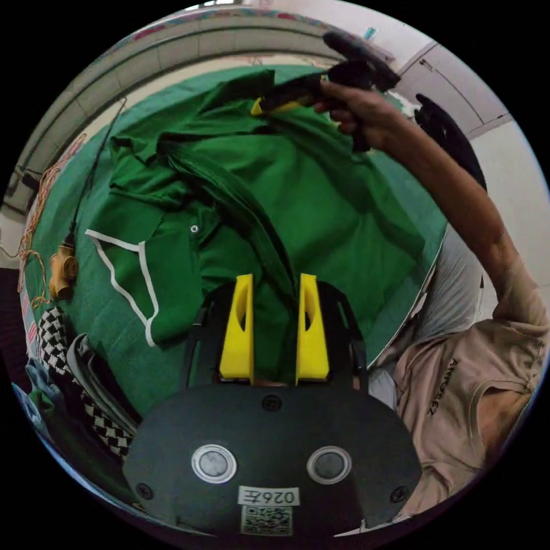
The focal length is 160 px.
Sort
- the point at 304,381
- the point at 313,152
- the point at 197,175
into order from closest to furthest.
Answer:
the point at 304,381 → the point at 197,175 → the point at 313,152

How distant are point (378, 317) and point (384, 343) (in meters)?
0.053

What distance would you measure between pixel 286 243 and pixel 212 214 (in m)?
0.095

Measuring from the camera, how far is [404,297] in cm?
24.8

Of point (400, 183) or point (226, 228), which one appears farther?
point (400, 183)

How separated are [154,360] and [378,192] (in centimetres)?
45.6

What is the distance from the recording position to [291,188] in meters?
0.197

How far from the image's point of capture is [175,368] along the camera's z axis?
168mm

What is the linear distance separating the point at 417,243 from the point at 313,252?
0.256 m

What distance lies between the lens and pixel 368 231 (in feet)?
0.745

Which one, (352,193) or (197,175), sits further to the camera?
(352,193)

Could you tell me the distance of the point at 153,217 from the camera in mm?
162

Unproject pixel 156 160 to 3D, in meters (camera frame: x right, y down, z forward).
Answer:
(-0.178, -0.174, 0.153)

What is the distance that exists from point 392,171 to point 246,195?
14.37 inches

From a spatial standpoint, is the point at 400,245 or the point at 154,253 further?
the point at 400,245

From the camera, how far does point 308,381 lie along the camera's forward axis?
0.062 m

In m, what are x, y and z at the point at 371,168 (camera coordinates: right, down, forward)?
(0.184, -0.221, 0.243)

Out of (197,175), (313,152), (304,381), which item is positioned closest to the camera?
(304,381)

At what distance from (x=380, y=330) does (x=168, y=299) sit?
1.037ft

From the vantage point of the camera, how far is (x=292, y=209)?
0.641 ft

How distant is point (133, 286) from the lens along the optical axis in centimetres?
15.6

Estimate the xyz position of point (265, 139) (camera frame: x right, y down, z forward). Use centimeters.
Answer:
(-2.1, -21.6, 19.2)

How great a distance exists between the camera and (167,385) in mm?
164
